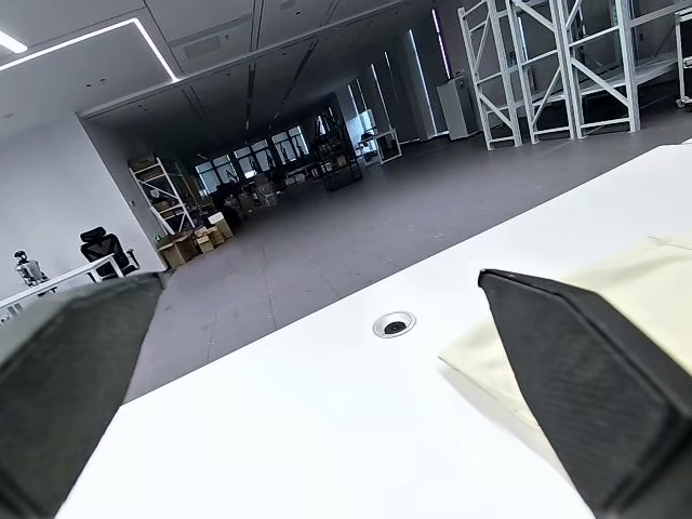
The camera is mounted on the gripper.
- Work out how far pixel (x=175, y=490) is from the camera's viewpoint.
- 33.5 cm.
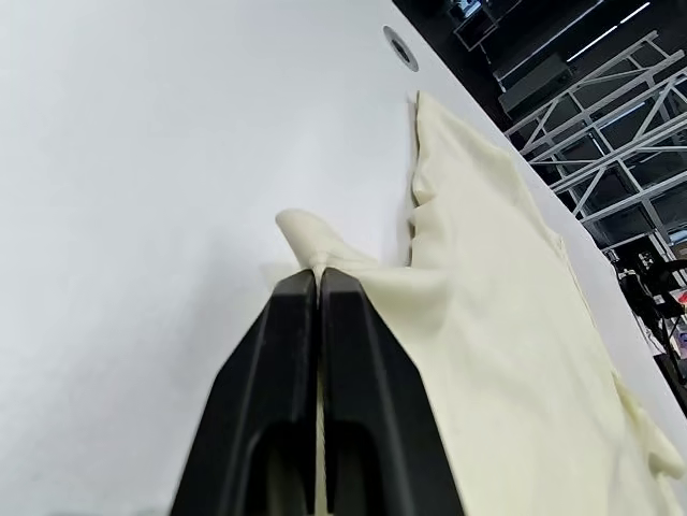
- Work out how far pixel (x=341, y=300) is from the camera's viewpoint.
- 7.3 cm.
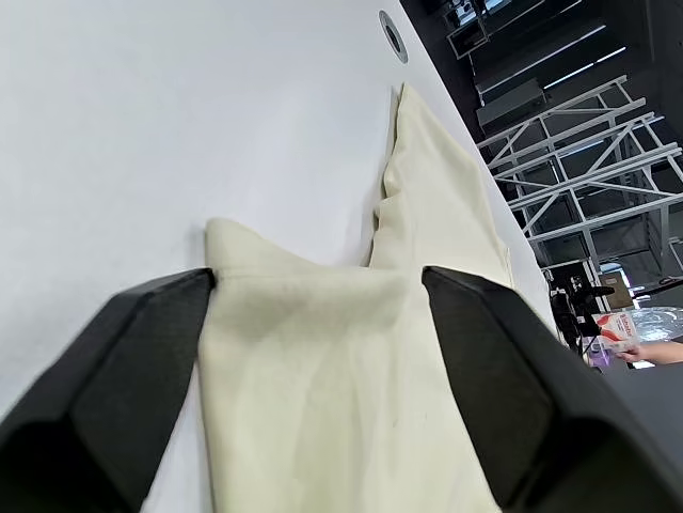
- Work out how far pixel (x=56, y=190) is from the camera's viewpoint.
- 8.3 cm.
